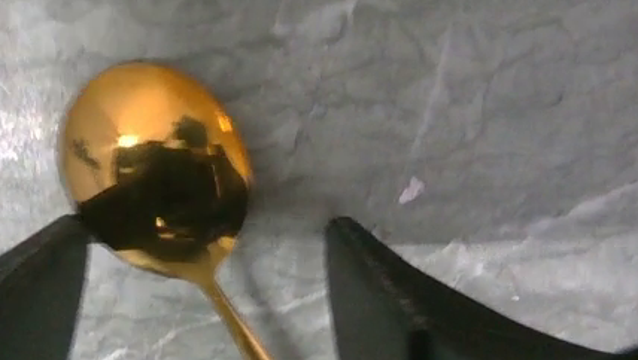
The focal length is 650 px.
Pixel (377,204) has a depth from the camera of 15.3 cm.
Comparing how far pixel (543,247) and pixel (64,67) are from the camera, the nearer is pixel (64,67).
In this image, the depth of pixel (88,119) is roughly 13.0 cm.
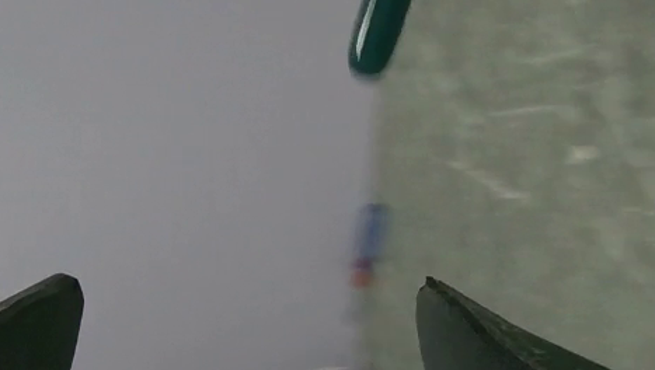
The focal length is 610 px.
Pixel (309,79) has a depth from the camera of 61.5 cm.
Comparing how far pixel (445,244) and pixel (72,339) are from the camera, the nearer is pixel (72,339).
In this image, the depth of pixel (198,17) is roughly 55.6 cm.
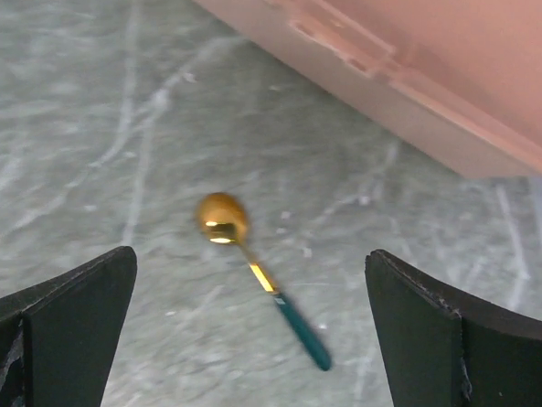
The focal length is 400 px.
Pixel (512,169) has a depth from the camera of 33.2 cm.
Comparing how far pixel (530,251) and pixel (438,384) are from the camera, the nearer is pixel (438,384).
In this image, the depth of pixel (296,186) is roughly 36.3 cm.
